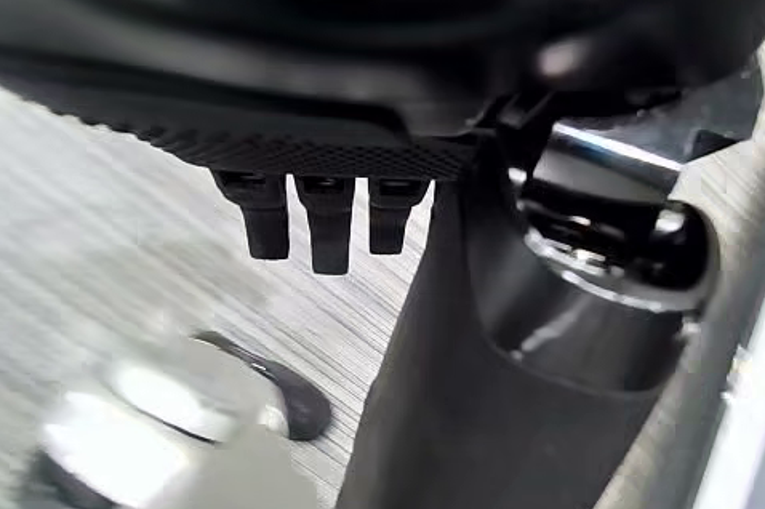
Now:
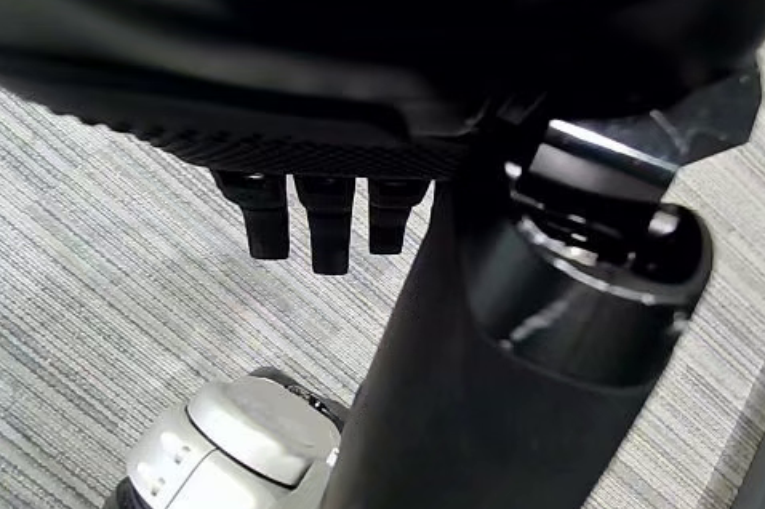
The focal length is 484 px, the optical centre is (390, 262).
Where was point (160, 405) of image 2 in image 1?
[92, 377]
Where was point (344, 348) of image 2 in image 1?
[284, 309]
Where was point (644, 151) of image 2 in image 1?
on the gripper
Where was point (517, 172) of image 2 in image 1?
on the gripper
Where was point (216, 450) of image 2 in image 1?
[127, 400]
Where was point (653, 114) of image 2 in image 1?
on the gripper
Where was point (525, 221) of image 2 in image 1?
on the gripper
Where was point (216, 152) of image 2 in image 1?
on the gripper
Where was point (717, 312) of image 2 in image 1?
hidden
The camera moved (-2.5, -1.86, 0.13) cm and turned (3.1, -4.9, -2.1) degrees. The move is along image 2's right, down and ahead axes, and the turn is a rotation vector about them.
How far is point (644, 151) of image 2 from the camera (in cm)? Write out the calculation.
Same point in image 1: it moves with the camera, so can't triangulate
Depth ≈ 6.6 cm
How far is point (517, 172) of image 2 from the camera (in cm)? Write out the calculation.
Same point in image 1: it moves with the camera, so can't triangulate
Depth ≈ 7.0 cm
